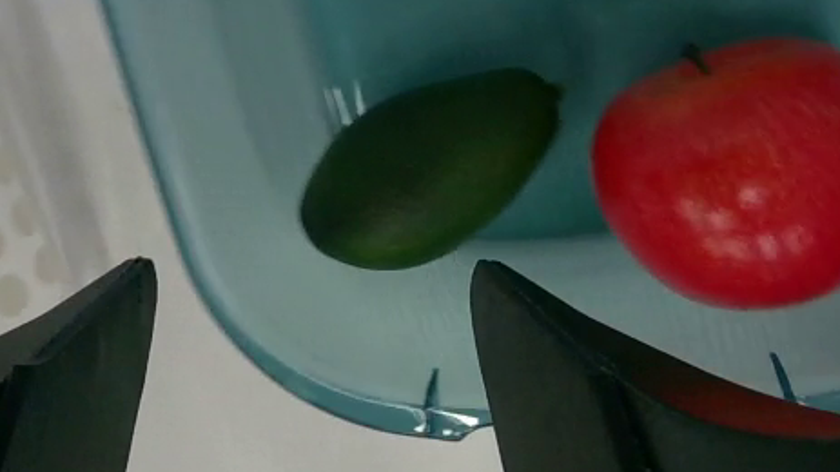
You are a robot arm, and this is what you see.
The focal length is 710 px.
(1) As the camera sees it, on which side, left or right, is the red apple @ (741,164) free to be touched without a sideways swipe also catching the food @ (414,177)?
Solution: Right
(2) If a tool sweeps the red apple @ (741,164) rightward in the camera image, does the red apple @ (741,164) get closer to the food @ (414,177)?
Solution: No
